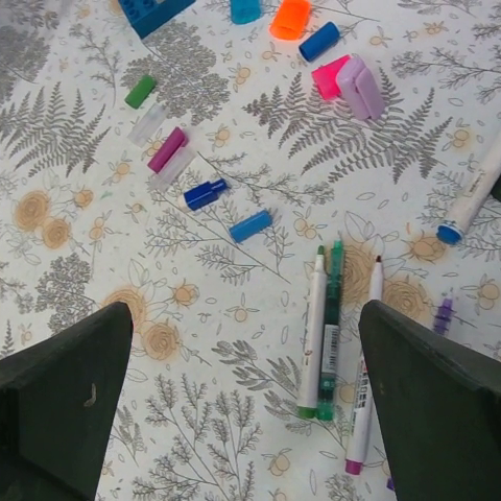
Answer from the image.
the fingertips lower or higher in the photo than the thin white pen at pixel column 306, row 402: Higher
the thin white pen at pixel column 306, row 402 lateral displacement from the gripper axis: Right by 1.5 inches
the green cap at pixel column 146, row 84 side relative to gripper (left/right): Left
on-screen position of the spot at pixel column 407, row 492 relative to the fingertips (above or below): Below
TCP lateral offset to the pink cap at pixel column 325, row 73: Right by 2.3 inches
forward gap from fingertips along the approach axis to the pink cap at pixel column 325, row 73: 9.6 inches
